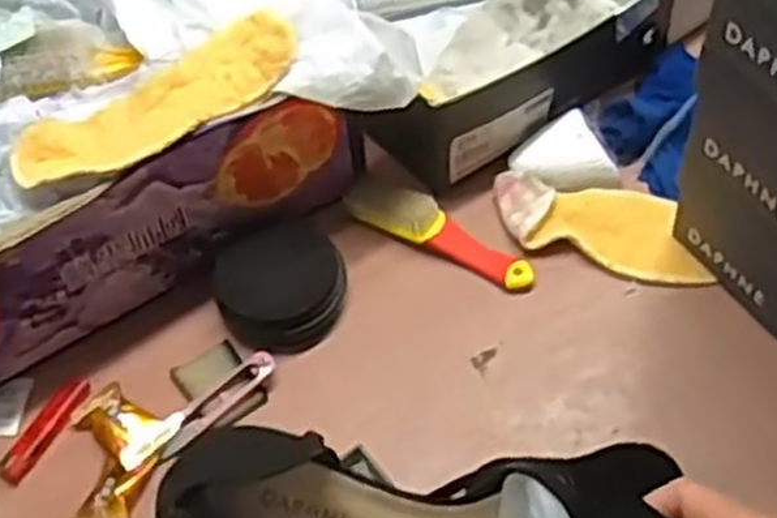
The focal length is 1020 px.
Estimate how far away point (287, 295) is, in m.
0.709
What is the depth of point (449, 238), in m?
0.752
